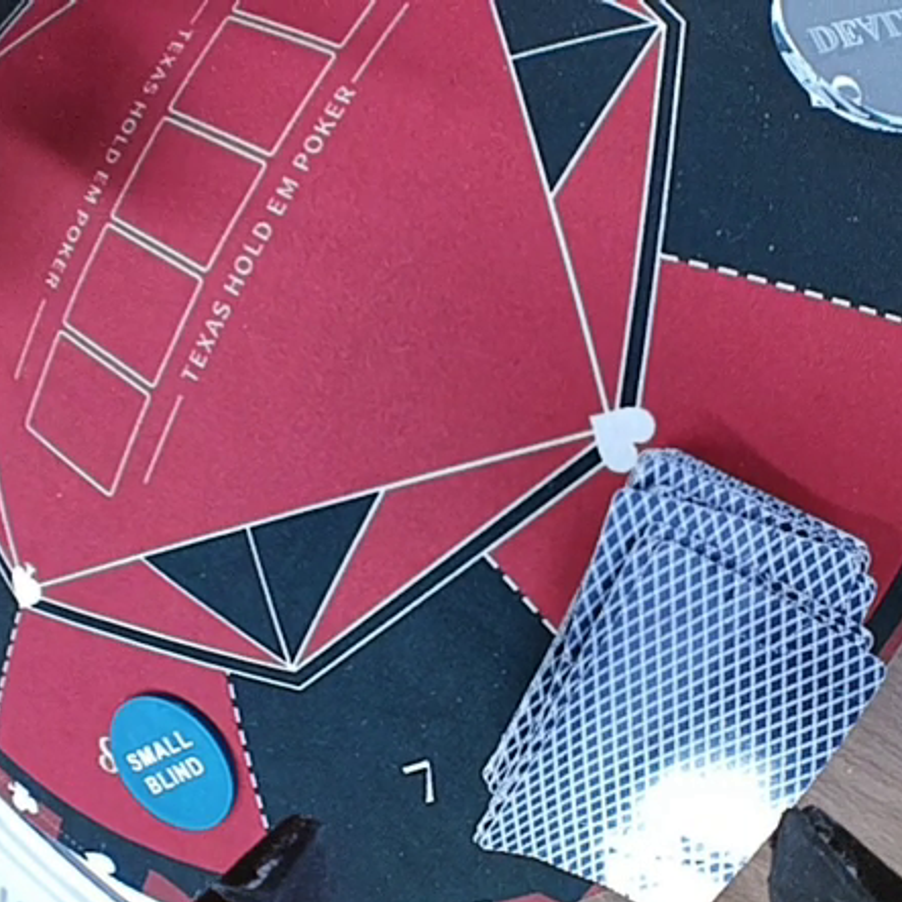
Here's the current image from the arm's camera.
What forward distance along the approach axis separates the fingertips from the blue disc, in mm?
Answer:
74
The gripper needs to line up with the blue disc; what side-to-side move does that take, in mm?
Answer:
left by 119
